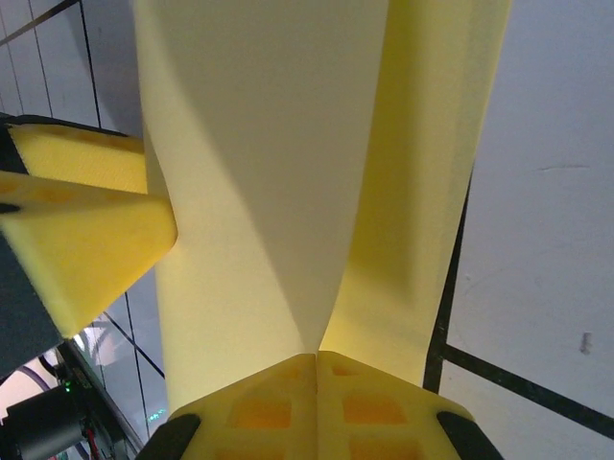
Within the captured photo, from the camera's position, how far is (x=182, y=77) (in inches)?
4.35

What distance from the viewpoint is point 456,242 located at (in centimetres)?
7.5

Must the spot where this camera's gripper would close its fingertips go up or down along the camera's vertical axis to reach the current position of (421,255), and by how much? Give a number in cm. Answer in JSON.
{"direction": "up", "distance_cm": 3.0}

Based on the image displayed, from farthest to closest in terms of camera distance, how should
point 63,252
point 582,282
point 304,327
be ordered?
point 304,327
point 63,252
point 582,282

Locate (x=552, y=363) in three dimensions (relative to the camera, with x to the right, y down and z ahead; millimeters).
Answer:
(44, 23, 67)

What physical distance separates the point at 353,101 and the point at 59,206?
0.242 feet

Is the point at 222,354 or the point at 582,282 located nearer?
the point at 582,282

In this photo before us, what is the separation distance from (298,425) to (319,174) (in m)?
0.057

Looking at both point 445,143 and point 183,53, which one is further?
point 183,53

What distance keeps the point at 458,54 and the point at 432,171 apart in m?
0.021

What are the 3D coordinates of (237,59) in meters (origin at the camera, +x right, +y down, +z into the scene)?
(-0.018, -0.046, 0.099)

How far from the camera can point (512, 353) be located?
0.235ft

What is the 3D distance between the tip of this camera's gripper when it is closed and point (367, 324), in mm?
18

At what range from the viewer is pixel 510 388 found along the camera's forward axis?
0.073 metres

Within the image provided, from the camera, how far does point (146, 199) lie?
0.107m

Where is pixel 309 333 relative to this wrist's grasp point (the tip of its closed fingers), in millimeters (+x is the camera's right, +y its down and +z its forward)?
(-1, -6, 16)

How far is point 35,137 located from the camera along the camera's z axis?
131 millimetres

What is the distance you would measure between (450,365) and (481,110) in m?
0.053

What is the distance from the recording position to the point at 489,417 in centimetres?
7.8

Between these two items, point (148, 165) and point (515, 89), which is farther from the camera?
point (148, 165)

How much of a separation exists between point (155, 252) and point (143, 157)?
48mm

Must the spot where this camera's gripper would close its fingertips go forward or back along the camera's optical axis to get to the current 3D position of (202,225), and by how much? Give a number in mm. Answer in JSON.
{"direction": "forward", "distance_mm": 24}

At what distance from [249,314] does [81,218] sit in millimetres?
55

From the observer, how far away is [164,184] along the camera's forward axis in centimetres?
12.1

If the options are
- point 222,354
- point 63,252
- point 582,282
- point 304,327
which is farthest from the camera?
point 222,354

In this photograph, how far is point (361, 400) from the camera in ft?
0.232

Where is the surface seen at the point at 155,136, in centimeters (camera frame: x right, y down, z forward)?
(-4.9, -3.1, 12.2)
